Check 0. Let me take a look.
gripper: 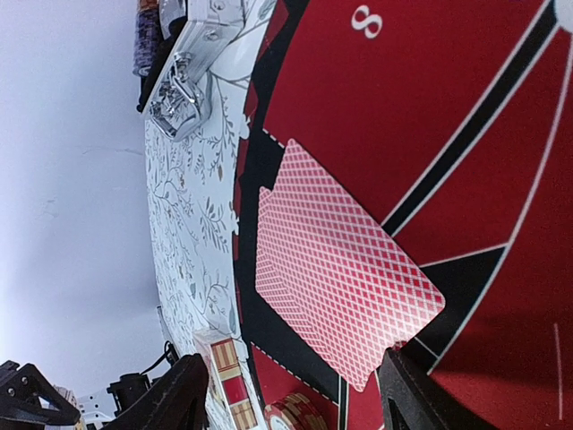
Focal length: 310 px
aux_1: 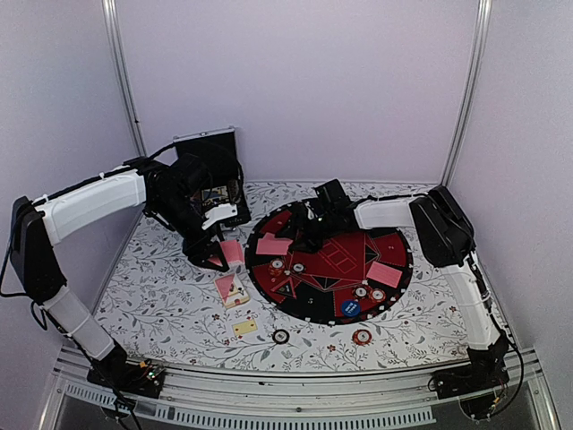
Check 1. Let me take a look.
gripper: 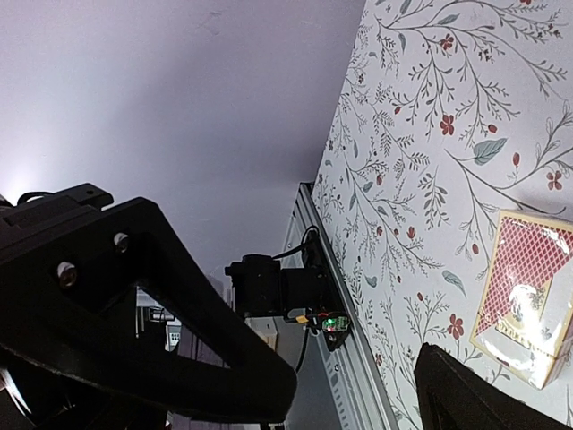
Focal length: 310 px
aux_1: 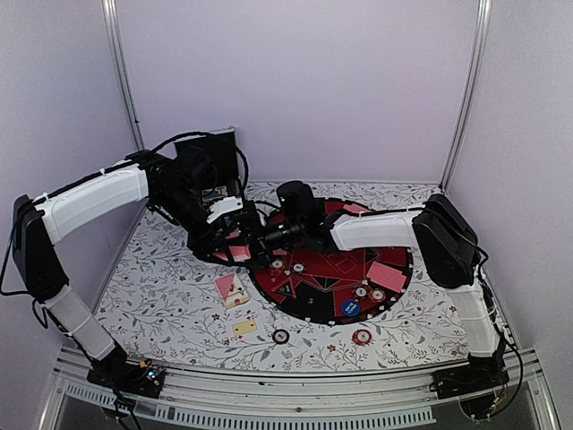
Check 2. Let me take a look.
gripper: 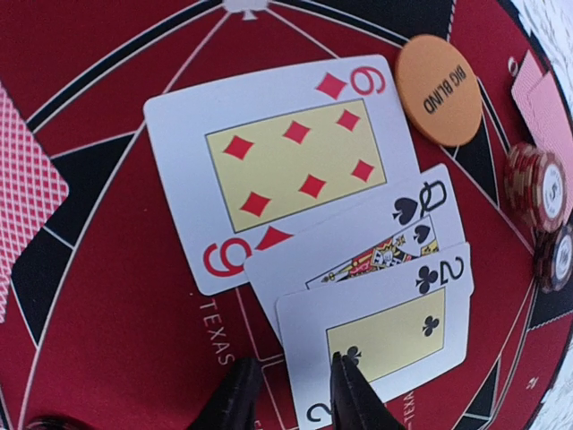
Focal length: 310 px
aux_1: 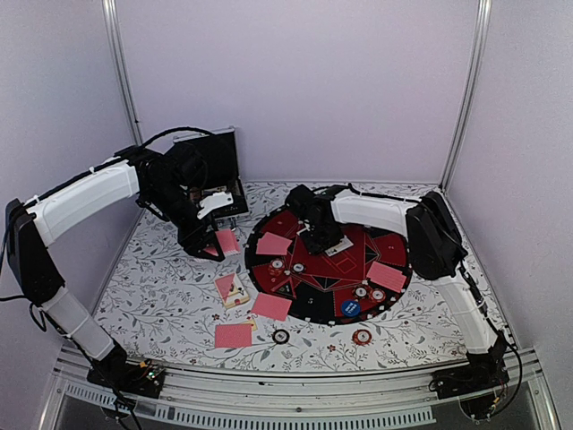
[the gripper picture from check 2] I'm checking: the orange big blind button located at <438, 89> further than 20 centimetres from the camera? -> no
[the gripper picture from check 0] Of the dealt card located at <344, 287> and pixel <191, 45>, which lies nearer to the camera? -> the dealt card located at <344, 287>
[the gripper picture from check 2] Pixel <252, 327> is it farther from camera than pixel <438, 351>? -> no
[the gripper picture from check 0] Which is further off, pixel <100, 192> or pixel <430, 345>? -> pixel <100, 192>
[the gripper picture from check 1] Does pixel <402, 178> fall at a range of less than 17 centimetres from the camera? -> no
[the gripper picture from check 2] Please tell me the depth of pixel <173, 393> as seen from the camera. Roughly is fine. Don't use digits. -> nine centimetres
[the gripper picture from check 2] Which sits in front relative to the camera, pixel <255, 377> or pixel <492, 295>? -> pixel <255, 377>
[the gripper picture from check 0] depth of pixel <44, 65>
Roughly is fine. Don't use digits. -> thirty-eight centimetres
